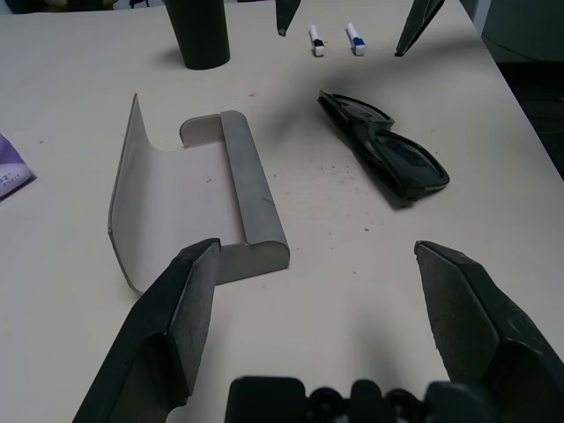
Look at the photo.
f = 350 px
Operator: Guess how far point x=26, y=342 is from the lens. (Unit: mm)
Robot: Point x=26, y=342 sits about 172 mm away.
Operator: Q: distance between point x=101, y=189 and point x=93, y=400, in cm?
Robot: Somewhere around 23.3 cm.
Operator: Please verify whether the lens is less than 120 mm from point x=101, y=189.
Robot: No.
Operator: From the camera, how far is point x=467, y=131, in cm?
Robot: Somewhere near 27.1 cm.
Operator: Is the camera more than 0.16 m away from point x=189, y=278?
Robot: No.
